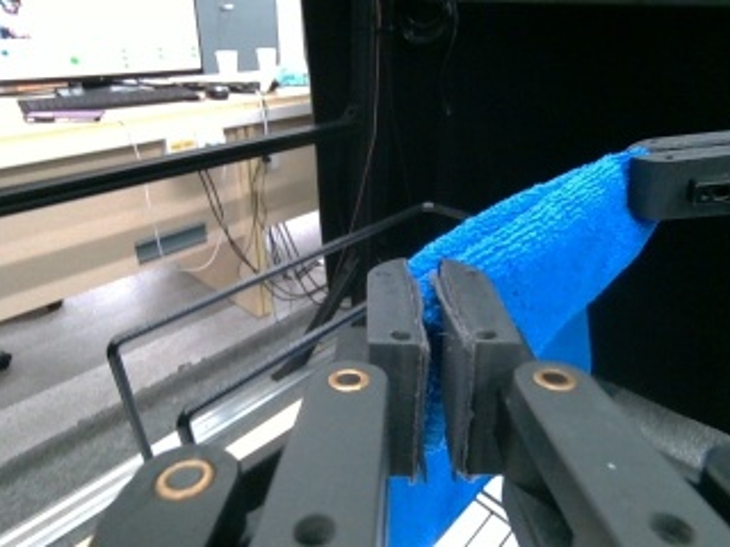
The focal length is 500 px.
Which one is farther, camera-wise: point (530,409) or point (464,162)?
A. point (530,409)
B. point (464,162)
B. point (464,162)

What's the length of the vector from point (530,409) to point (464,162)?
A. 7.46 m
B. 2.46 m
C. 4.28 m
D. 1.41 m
D. 1.41 m

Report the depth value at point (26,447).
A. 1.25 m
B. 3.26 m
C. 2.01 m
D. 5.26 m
A. 1.25 m

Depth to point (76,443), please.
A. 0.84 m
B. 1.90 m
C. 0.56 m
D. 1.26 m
D. 1.26 m

